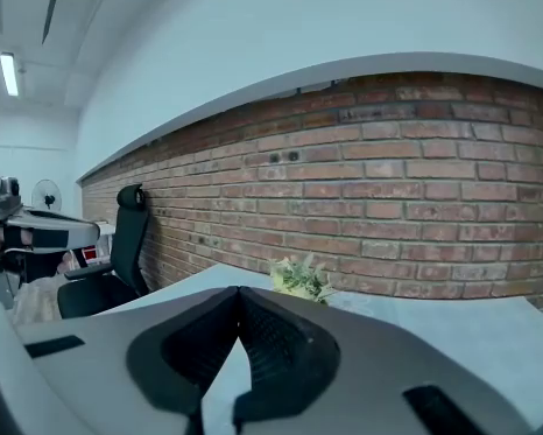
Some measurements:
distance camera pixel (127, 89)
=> 843 millimeters.
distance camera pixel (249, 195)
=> 667 millimeters.
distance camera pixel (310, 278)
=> 435 millimeters.
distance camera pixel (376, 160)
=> 475 millimeters.
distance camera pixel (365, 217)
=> 511 millimeters.
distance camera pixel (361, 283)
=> 532 millimeters.
